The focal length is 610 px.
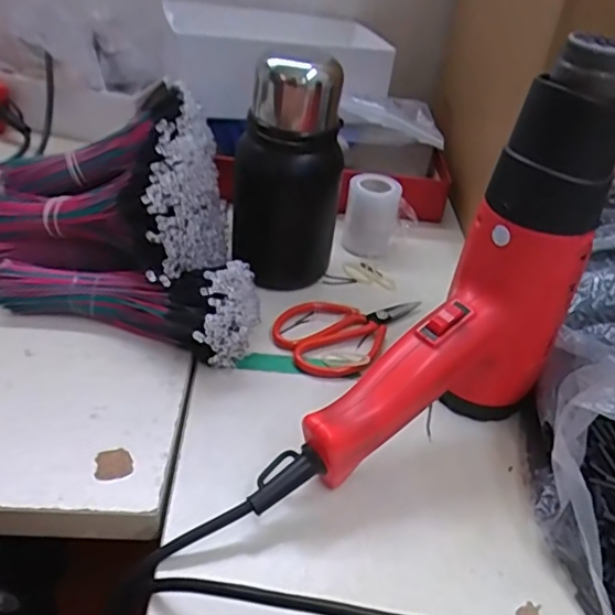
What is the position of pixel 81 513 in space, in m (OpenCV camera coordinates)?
(-0.124, 0.113, 0.338)

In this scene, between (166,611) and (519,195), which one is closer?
(166,611)

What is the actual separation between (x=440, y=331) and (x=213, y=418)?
0.517 feet

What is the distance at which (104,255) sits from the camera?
47.6cm

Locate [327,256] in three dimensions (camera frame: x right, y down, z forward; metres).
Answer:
(0.018, -0.044, 0.531)

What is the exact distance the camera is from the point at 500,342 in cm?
37.8

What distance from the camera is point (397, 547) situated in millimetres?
339

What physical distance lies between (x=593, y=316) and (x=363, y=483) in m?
0.203

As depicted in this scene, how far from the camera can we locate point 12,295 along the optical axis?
1.468ft

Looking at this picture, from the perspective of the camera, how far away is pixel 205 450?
1.244ft

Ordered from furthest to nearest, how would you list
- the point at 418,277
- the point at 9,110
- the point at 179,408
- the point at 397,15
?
the point at 397,15 → the point at 9,110 → the point at 418,277 → the point at 179,408

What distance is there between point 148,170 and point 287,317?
15.1cm

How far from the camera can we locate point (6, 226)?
0.476 m

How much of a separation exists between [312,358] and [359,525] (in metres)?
0.138

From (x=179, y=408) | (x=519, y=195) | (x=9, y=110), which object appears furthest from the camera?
(x=9, y=110)

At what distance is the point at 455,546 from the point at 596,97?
252mm

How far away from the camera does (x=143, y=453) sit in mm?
370

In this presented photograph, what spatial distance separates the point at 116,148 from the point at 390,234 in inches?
9.96

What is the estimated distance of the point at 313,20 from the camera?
69.7 centimetres

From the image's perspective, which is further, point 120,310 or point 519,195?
point 120,310

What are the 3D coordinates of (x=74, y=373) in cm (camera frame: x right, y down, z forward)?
(-15.8, 4.4, 41.9)

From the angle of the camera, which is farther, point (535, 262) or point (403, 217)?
point (403, 217)

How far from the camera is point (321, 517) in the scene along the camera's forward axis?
0.351 metres
